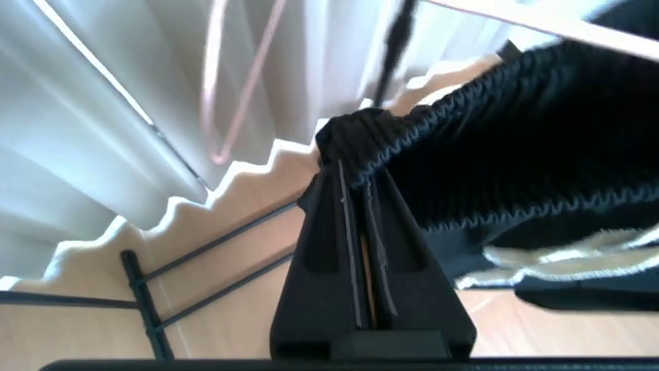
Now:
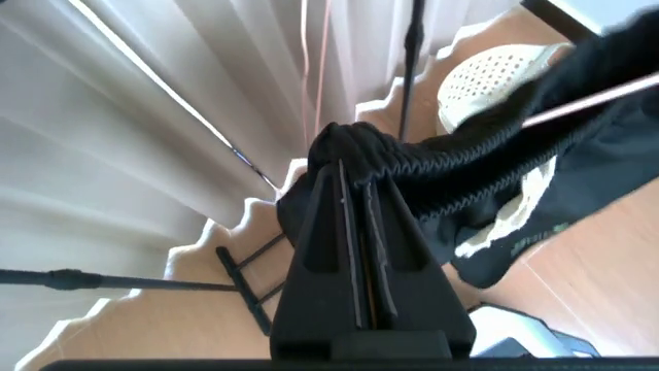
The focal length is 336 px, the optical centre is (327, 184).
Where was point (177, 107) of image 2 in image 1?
[83, 61]
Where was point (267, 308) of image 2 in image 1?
[170, 333]
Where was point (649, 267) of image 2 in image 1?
[584, 340]
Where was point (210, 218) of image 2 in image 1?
[120, 216]
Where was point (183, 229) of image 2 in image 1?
[83, 222]
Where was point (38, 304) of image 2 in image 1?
out of view
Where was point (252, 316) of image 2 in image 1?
[149, 342]
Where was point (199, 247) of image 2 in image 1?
[99, 246]
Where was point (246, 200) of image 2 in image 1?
[171, 199]
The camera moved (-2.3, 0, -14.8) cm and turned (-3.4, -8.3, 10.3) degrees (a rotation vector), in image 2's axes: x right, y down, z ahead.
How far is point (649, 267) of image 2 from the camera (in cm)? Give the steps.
Match in image 1: (584, 340)
Lens distortion: small
Without the rotation = (584, 340) rotated by (3.4, 8.3, -10.3) degrees = (690, 278)
Disparity in x = 690 - 649 = 41 px
Pixels from centre = 690 - 327 = 363 px
Depth = (focal length · move right - pixels from centre · move ahead) / disparity = (336 · (-2.3) - 363 · (-14.8)) / 41 = (-772.8 - (-5372.4)) / 41 = 4599.6 / 41 = 112.2 cm
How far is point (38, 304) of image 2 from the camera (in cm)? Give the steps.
Match in image 1: out of view, so can't triangulate
Depth by eye ≈ 110.8 cm
